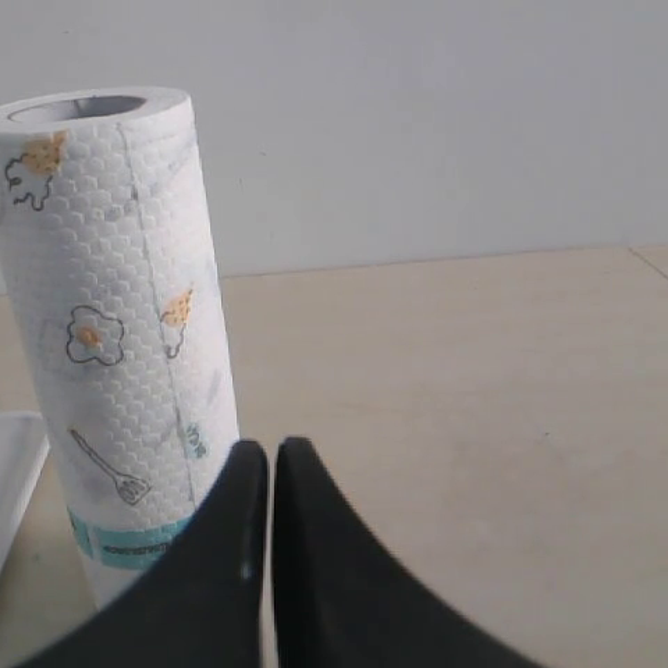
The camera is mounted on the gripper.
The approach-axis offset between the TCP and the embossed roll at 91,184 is 12.1 cm.
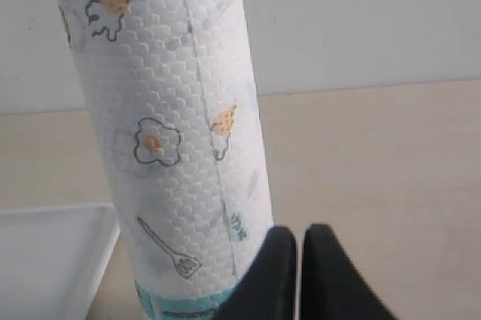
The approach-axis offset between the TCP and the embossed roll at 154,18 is 12.2 cm.
